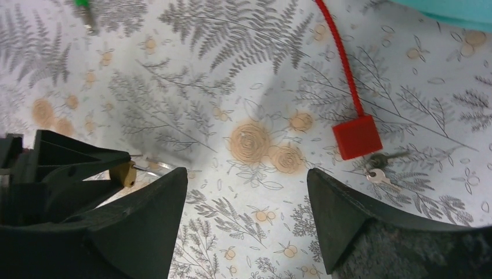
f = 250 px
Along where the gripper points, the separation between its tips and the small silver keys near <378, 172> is 4.0 cm.
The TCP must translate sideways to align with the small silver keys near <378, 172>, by 11.7 cm right.
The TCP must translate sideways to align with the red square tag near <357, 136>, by 9.2 cm right.
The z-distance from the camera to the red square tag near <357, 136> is 20.9 cm.
